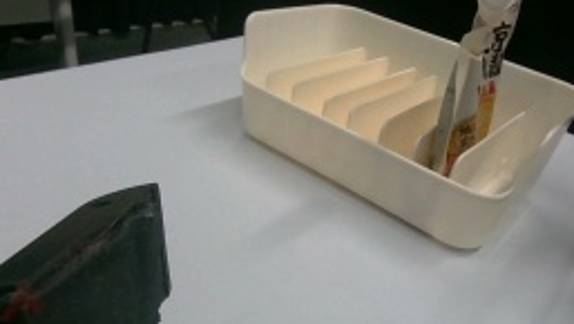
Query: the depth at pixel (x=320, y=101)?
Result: 36.1 centimeters
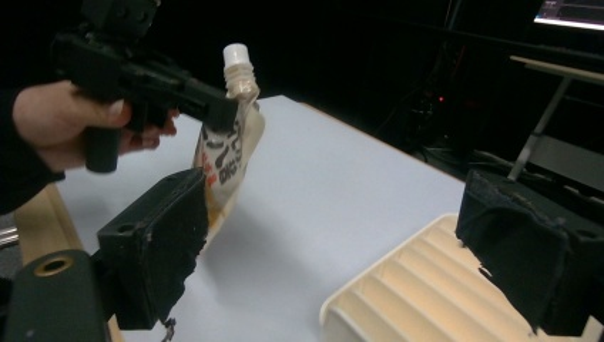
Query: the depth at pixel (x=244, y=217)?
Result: 38.3 centimeters
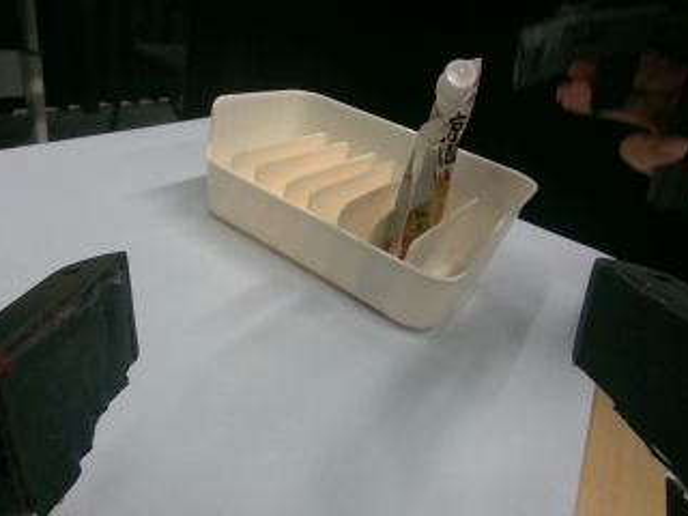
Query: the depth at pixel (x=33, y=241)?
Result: 30.1 centimeters
